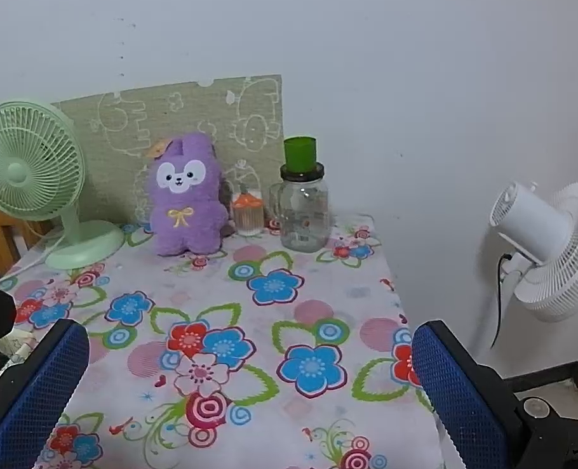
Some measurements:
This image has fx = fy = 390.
<question>From where this photo was taken, how far away is pixel <146, 250> (mm)? Leave out the unit.</question>
<answer>701</answer>
<question>How much is the distance from pixel <146, 250> to pixel <573, 176> (mm)? Leave out the unit.</question>
<answer>967</answer>
<question>Say which is nearer to the lens: pixel <1, 133> or pixel <284, 400>.</question>
<answer>pixel <284, 400></answer>
<question>What's the depth to pixel <573, 176> (mm)? Leave out the unit.</question>
<answer>748</answer>
<question>How distant is pixel <57, 153> from pixel <101, 271> (mm)? Leave out the unit.</question>
<answer>227</answer>
<question>How far is pixel <1, 133> to pixel <284, 400> (mm)? Leave out the unit.</question>
<answer>566</answer>
